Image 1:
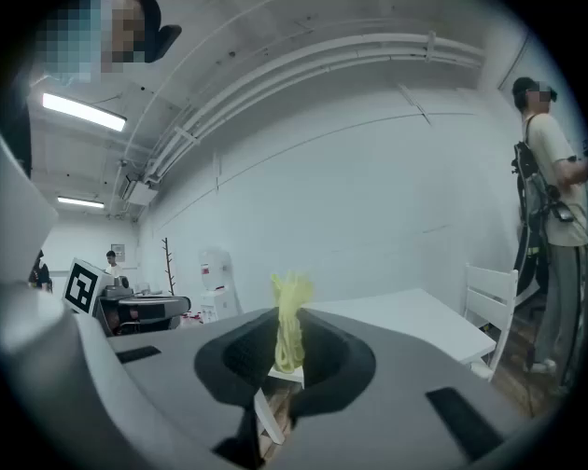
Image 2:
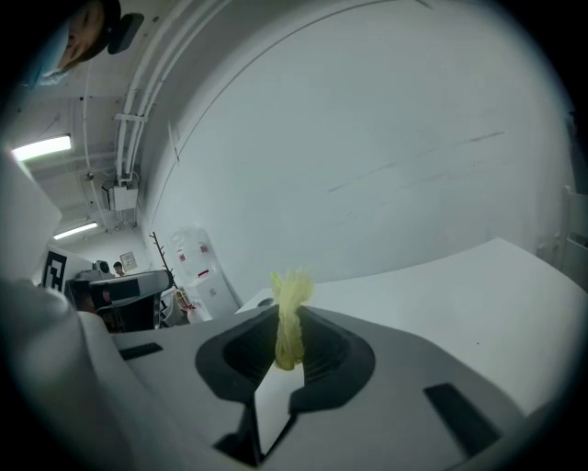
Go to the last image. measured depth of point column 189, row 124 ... 0.94 meters
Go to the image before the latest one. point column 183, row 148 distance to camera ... 1.49 meters
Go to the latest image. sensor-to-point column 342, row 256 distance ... 0.66 meters
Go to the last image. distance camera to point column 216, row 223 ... 1.05 meters
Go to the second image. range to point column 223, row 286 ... 1.17 meters
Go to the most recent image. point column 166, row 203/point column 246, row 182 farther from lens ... Point column 166, row 203
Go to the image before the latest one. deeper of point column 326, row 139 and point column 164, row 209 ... Point column 164, row 209
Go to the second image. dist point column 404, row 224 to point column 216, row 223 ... 1.23 meters
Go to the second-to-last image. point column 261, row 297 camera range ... 1.32 meters
